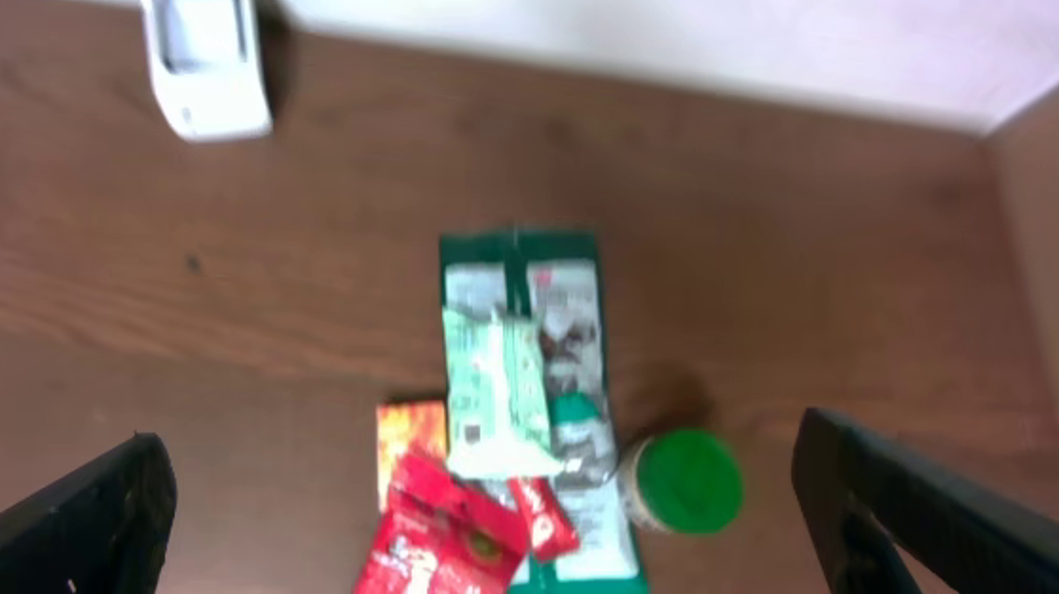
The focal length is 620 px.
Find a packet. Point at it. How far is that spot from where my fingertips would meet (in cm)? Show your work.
Where the fingertips would meet: at (465, 475), depth ≈ 9.5 cm
Packet: at (500, 431), depth ≈ 44.7 cm
Forward = object depth - fingertip depth = 44.7 - 9.5 = 35.2 cm
Right of the fingertips ≈ 2.4 cm
Down from the fingertips ≈ 9.8 cm
Distance = √(forward² + right² + down²) = √(35.2² + 2.4² + 9.8²) = 36.6 cm
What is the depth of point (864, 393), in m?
0.524
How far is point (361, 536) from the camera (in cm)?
45.6
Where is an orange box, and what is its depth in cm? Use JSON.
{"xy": [410, 424], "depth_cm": 46.1}
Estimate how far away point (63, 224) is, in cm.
53.3
